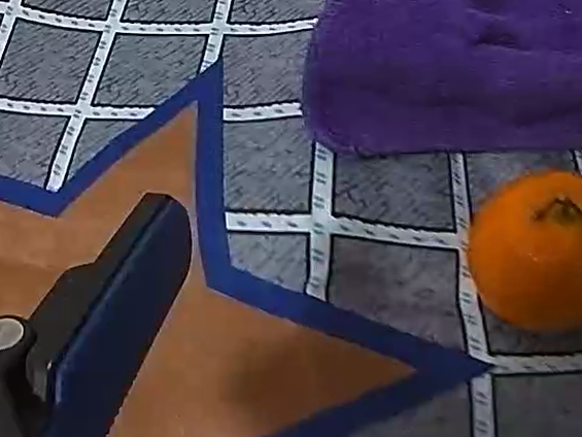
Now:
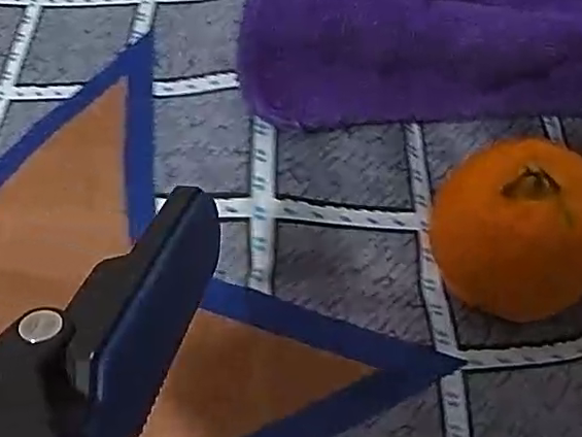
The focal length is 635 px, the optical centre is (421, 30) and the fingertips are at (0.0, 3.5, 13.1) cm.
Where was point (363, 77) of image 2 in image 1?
[413, 111]
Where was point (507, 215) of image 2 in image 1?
[536, 238]
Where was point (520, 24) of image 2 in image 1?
[556, 67]
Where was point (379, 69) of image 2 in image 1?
[428, 104]
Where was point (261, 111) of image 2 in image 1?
[321, 138]
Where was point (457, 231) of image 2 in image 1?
[493, 251]
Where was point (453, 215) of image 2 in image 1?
[490, 237]
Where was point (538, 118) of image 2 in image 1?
[570, 152]
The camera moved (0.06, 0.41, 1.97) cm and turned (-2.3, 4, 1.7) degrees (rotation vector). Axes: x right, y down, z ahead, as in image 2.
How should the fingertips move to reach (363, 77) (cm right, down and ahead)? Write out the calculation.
Match in image 1: (413, 111)
Lens distortion: small
Corrected for the turn = (413, 111) rotated by (2.3, -4, -1.7) degrees = (371, 86)
Shift in y = 86 − 77 = 9 px, too small to triangulate
Depth ≈ 16.0 cm
Right of the camera = (x − centre x) × depth / focal length = (363 − 421) × 16.0 / 635 = -1.5 cm
Down from the camera = (y − centre y) × depth / focal length = (77 − 30) × 16.0 / 635 = 1.2 cm
Offset = (right, down, depth) − fingertips = (-1.5, 1.2, 16.0) − (0.0, 3.5, 13.1) = (-1.5, -2.3, 2.9) cm
Between the fingers? no
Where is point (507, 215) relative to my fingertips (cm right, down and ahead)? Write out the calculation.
Match in image 1: (536, 238)
Lens distortion: too large to triangulate
Depth ≈ 12.8 cm
Right of the camera ≈ 1.8 cm
Down from the camera ≈ 3.9 cm
Offset = (right, down, depth) − fingertips = (1.8, 3.9, 12.8) − (0.0, 3.5, 13.1) = (1.8, 0.4, -0.3) cm
Between the fingers? yes
